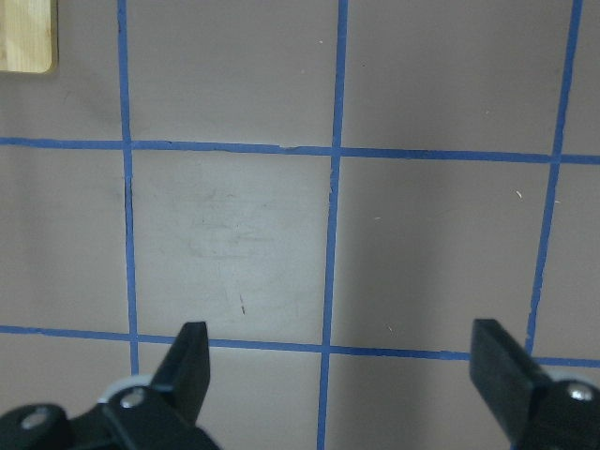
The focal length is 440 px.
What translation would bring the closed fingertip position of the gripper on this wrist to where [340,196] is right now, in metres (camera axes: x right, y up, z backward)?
(0.026, 0.069, -0.336)

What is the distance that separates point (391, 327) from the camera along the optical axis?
0.52m

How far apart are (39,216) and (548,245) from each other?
0.59 metres

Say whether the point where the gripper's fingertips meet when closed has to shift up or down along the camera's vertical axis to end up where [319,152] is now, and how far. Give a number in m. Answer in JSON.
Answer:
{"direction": "up", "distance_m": 0.118}

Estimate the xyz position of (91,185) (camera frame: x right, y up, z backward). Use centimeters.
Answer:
(-25.2, 4.5, -51.0)

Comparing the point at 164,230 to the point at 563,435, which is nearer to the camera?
the point at 563,435

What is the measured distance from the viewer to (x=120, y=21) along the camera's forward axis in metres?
0.47

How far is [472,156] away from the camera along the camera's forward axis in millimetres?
478

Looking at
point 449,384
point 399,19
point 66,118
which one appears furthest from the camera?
point 449,384

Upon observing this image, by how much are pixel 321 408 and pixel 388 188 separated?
0.935ft

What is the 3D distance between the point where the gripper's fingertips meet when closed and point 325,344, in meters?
0.39

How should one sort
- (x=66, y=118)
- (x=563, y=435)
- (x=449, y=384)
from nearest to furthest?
(x=563, y=435) → (x=66, y=118) → (x=449, y=384)

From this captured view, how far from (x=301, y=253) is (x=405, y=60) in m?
0.24

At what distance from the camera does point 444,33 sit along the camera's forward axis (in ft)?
1.50

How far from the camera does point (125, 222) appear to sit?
0.52 meters

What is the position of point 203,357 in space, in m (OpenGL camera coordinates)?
(-0.033, -0.042, -0.138)

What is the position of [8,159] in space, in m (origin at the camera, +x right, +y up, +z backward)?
(-0.349, 0.074, -0.510)

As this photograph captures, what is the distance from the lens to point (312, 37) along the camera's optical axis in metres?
0.46

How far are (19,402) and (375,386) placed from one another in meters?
0.46

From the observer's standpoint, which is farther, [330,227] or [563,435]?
[330,227]

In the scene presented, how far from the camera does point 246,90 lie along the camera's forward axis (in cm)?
47.9

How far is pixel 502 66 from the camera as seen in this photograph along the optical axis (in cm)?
45.9

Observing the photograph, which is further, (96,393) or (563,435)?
(96,393)

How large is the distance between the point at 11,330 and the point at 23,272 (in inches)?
3.21

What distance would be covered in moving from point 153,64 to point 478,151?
368 millimetres

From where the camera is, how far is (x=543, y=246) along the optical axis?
49.2cm

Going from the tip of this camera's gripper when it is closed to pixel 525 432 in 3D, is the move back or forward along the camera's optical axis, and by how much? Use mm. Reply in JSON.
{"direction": "back", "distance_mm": 77}
